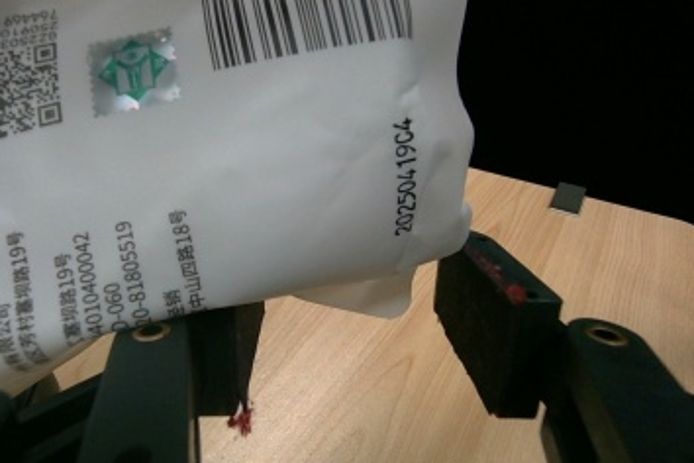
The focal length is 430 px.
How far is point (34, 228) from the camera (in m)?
0.06
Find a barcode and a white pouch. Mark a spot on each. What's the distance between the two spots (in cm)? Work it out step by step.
Barcode: pixel (259, 30), depth ≈ 5.9 cm
White pouch: pixel (175, 157), depth ≈ 5.8 cm
Offset across the image ≈ 2.1 cm
Depth offset = 5.9 - 5.8 = 0.1 cm
Straight-line distance = √(offset across the image² + depth offset²) = √(2.1² + 0.1²) = 2.1 cm
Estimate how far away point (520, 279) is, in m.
0.07
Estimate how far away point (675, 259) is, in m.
0.28
